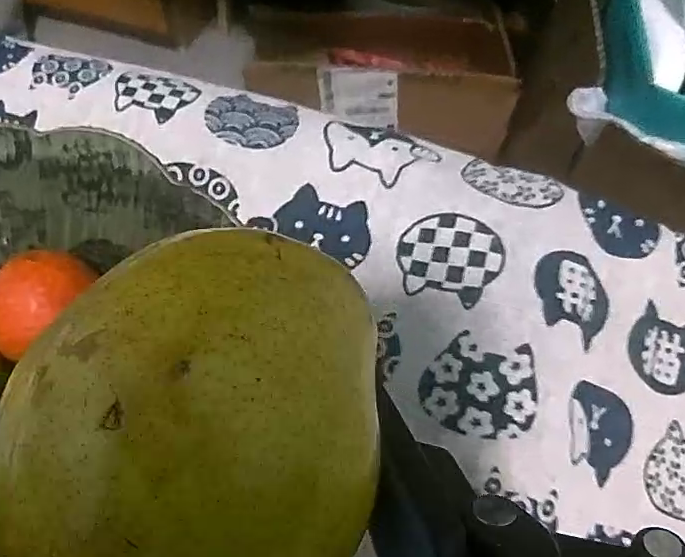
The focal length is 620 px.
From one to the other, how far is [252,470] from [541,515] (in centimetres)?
14.9

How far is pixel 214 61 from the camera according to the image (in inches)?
29.78

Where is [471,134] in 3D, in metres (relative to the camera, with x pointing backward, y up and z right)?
(-0.604, 0.140, 0.134)

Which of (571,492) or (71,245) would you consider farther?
(71,245)

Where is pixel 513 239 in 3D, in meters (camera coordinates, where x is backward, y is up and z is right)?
(-0.225, 0.013, 0.065)

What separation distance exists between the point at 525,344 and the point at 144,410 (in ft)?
0.542

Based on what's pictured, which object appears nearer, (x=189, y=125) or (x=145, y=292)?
(x=145, y=292)

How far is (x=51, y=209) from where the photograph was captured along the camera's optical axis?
0.797 feet

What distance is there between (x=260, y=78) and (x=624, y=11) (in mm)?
355

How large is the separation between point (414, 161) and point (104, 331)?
18.7cm

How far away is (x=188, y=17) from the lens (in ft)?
2.404

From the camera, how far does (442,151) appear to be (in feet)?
0.830

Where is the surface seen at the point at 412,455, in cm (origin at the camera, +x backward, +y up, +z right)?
(-9.4, -2.7, 1.2)

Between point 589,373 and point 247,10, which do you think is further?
point 247,10

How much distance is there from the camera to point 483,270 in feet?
0.727

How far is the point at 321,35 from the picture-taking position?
0.635 metres

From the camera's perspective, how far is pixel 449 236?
0.752 ft

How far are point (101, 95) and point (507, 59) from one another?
44.5cm

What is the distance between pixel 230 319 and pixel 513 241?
0.166 meters

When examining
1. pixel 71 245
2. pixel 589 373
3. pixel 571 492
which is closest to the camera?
pixel 571 492

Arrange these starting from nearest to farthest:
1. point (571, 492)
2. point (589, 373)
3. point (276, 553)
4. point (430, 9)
point (276, 553)
point (571, 492)
point (589, 373)
point (430, 9)

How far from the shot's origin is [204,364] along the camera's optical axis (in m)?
0.073

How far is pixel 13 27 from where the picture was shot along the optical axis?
723 millimetres
